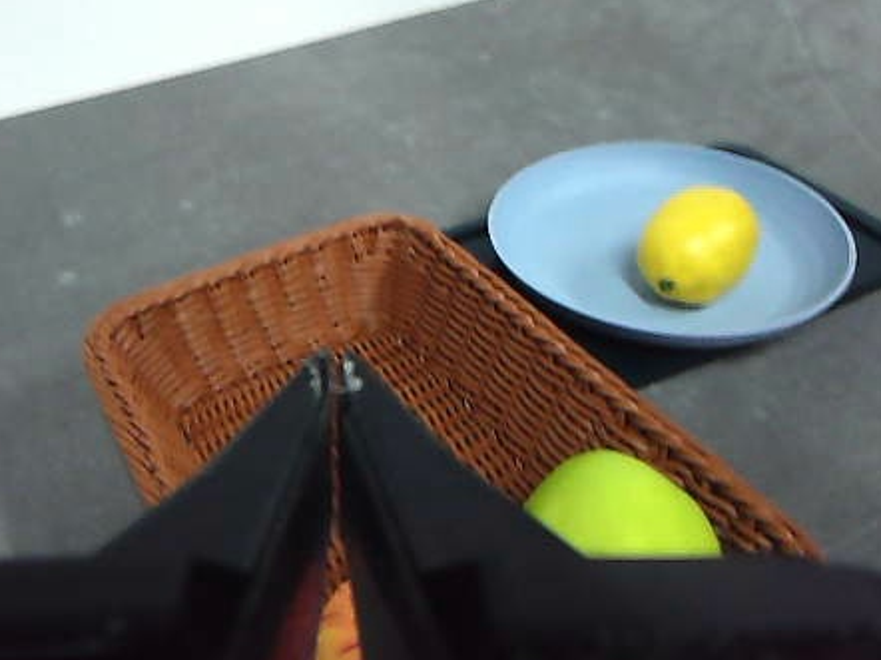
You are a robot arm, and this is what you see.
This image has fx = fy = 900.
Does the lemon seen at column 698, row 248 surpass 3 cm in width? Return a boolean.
true
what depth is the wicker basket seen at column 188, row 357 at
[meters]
0.466 m
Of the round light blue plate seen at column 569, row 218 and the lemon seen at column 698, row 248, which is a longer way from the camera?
the round light blue plate
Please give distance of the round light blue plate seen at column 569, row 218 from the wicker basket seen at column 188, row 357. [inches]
10.2 in
